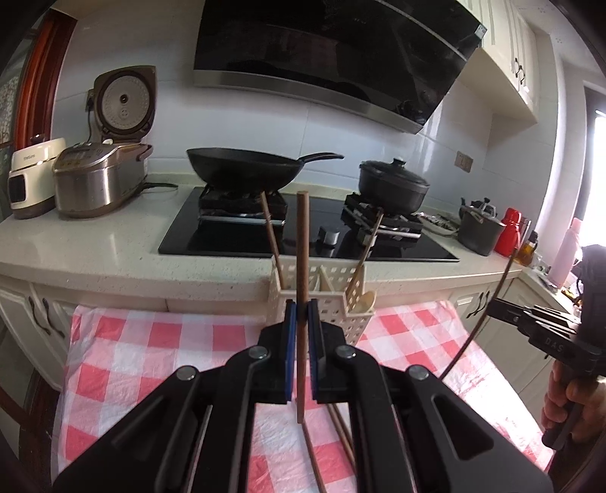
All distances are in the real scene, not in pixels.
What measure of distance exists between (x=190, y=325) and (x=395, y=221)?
0.605 metres

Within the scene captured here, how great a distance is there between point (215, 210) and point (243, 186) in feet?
0.290

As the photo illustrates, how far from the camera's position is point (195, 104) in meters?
0.660

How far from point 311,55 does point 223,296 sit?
0.718 m

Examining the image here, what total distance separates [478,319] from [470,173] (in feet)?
2.948

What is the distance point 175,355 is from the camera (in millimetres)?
298

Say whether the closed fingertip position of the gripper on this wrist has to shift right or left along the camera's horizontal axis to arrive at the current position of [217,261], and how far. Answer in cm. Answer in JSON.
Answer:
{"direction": "left", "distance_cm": 14.6}

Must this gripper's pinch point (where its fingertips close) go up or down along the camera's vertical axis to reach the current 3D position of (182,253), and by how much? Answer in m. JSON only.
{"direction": "up", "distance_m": 0.029}

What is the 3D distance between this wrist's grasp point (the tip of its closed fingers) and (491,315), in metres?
0.208

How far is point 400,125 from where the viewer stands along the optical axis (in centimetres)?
81.9

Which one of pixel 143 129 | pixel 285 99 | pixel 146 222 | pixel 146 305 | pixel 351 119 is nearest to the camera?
pixel 146 305

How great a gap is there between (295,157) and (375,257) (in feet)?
1.815

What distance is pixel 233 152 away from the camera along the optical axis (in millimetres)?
670

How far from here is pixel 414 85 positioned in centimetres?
62.5

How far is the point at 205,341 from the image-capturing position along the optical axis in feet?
1.115

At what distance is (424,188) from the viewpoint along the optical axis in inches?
24.14

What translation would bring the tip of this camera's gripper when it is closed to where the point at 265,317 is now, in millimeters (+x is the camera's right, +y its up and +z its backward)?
(-68, -91, -289)

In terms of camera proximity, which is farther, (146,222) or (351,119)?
(351,119)

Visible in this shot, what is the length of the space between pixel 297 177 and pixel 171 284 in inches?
27.95

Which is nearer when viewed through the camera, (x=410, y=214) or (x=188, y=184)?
(x=410, y=214)

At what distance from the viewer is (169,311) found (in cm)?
37.3

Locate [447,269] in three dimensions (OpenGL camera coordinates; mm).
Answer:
(398, -53, -547)

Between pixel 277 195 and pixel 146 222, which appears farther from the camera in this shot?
pixel 277 195

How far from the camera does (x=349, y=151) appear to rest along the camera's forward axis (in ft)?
2.970

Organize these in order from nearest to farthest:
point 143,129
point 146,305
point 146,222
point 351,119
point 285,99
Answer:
point 146,305
point 146,222
point 143,129
point 285,99
point 351,119

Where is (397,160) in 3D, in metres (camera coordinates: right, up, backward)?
(0.302, 0.282, -0.658)

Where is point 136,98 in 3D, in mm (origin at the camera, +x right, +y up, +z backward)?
(-536, 491, -490)
